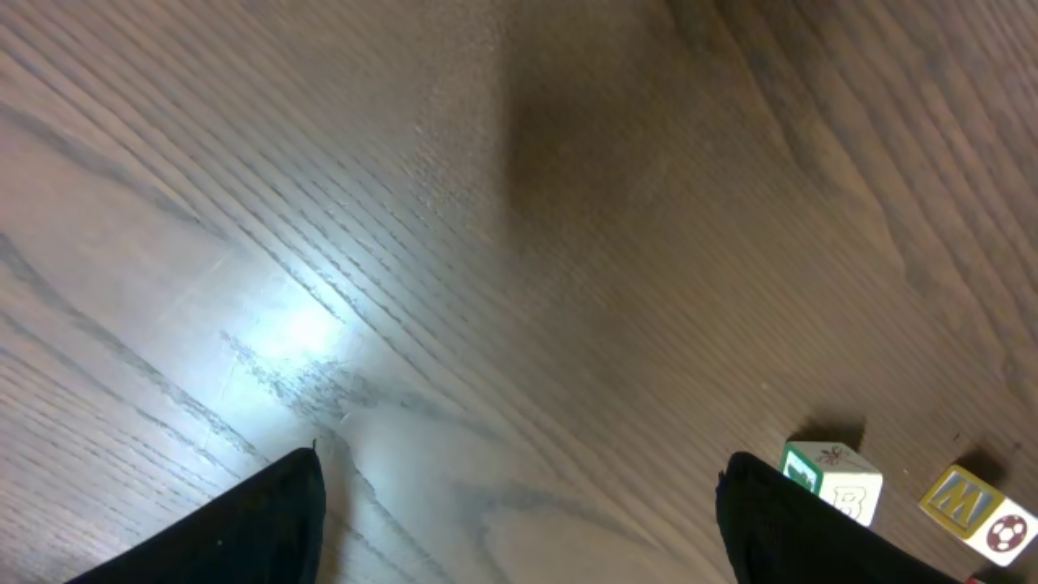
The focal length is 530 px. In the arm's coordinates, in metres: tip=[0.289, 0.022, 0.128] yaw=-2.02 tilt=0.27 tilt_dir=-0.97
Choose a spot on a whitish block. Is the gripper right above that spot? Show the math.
Whitish block: pixel (823, 464)
Spot straight below the gripper: (477, 300)
Error right in the picture: about 0.159 m
Error up in the picture: about -0.077 m
Picture right, in the arm's axes = (cos(yaw), sin(yaw)) = (cos(-2.02), sin(-2.02)) = (-0.434, -0.901)
Picture up, in the arm's axes = (-sin(yaw), cos(yaw)) = (0.901, -0.434)
Move = error right * picture right + error up * picture up = 0.159 * (-0.434, -0.901) + (-0.077) * (0.901, -0.434) = (-0.138, -0.110) m
New position = tip + move = (0.289, 0.022) + (-0.138, -0.110) = (0.151, -0.088) m
Distance to move = sqrt((-0.138)^2 + (-0.110)^2) = 0.176 m
Lined up (within 0.02 m)? 0.176 >= 0.02, so no
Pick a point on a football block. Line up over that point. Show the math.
Football block: pixel (985, 519)
Spot straight below the gripper: (477, 300)
Error right in the picture: about 0.244 m
Error up in the picture: about -0.108 m
Picture right, in the arm's axes = (cos(yaw), sin(yaw)) = (cos(-2.02), sin(-2.02)) = (-0.434, -0.901)
Picture up, in the arm's axes = (-sin(yaw), cos(yaw)) = (0.901, -0.434)
Move = error right * picture right + error up * picture up = 0.244 * (-0.434, -0.901) + (-0.108) * (0.901, -0.434) = (-0.203, -0.173) m
New position = tip + move = (0.289, 0.022) + (-0.203, -0.173) = (0.086, -0.151) m
Distance to move = sqrt((-0.203)^2 + (-0.173)^2) = 0.267 m
Already lined up (within 0.02 m)? 0.267 >= 0.02, so no
